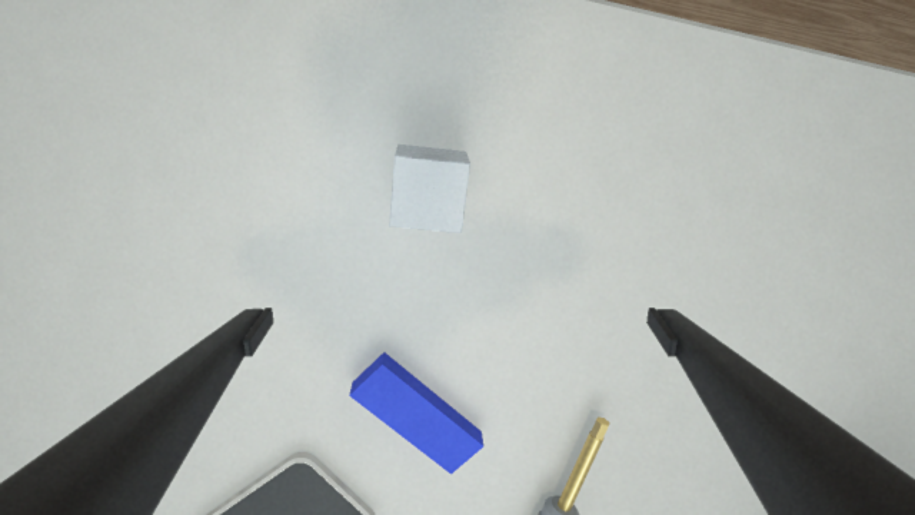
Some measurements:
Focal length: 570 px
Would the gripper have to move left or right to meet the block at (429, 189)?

left

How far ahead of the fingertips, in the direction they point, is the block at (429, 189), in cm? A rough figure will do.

9 centimeters

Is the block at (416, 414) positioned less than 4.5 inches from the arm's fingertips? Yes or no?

no

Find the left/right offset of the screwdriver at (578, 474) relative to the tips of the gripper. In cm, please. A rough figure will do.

7 centimeters to the right

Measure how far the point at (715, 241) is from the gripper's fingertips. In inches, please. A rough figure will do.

7 inches

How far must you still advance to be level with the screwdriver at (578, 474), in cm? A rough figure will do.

11 centimeters

